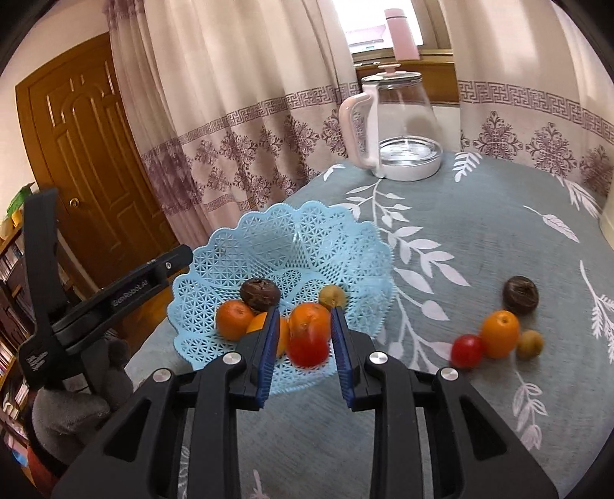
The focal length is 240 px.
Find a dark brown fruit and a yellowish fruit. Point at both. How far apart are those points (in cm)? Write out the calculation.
Dark brown fruit: at (261, 293), depth ≈ 21.9 cm
Yellowish fruit: at (331, 297), depth ≈ 20.9 cm
Gap across the image ≈ 6.5 cm
Depth gap = 21.9 - 20.9 = 1.0 cm
Distance = sqrt(gap across the image^2 + depth gap^2) = sqrt(6.5^2 + 1.0^2) = 6.6 cm
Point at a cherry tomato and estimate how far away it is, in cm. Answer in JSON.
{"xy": [467, 349], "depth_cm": 13.5}
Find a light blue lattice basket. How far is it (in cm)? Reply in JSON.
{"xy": [312, 247], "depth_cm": 27.5}
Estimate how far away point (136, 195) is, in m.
1.33
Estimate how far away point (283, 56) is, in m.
0.48
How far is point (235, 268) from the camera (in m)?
0.27
